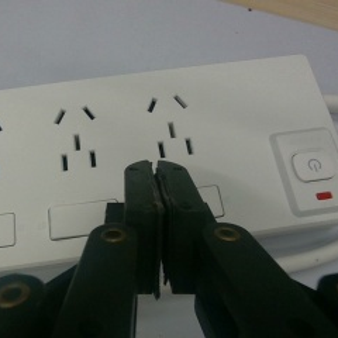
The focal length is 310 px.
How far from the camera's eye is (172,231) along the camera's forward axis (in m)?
0.08

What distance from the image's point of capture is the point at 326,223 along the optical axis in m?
0.14

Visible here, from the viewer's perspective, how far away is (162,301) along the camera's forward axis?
0.461 feet

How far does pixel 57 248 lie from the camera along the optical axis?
12.0 centimetres

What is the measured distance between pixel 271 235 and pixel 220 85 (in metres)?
0.07

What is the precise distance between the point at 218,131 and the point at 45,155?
0.08 m

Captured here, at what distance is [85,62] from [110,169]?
0.272ft

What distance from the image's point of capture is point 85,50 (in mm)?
182

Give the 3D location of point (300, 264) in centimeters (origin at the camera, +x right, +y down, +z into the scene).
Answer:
(5.8, 4.3, 14.7)

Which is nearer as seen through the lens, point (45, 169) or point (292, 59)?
point (45, 169)

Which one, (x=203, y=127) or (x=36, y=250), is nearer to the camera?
(x=36, y=250)

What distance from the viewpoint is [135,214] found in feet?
0.25

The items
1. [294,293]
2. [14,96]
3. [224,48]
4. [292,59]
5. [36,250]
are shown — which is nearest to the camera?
[294,293]

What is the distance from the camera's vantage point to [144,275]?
0.08 metres

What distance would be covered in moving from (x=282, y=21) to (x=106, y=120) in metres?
0.14

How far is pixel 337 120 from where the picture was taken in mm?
184

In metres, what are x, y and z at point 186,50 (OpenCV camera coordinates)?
(0.010, -0.073, 0.190)
